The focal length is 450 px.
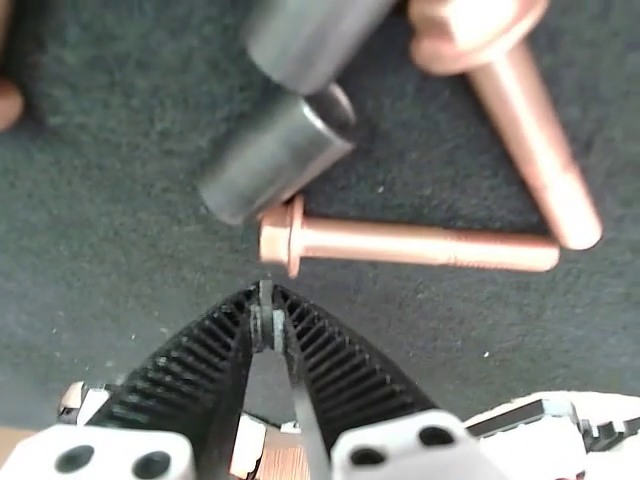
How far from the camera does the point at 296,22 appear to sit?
7.9cm

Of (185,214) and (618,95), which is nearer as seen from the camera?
(618,95)

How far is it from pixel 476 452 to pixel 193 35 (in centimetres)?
9.4

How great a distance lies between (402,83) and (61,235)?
126mm

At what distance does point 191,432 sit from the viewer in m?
0.08

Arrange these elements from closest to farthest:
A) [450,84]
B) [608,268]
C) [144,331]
[450,84] < [608,268] < [144,331]

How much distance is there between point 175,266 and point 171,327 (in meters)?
0.05

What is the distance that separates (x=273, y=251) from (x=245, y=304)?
0.056 feet

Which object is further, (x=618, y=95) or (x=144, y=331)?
(x=144, y=331)

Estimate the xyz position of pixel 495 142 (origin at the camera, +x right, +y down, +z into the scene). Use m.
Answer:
(0.044, -0.022, 0.108)

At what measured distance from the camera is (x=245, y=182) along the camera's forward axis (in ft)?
0.36

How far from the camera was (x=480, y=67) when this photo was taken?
0.09 m

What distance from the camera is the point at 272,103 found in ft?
0.33

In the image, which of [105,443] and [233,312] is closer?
[105,443]

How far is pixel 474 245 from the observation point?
5.00 inches

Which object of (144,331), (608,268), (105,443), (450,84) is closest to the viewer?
(105,443)

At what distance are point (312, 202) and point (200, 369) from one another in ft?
0.19

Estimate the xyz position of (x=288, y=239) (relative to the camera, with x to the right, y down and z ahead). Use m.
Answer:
(-0.006, 0.002, 0.128)

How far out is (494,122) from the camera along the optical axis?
10.1cm

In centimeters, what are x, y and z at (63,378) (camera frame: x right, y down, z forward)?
(-14.4, 8.4, 26.6)

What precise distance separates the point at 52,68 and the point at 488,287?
140mm

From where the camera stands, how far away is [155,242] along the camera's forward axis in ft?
0.50

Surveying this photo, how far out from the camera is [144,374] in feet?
0.31
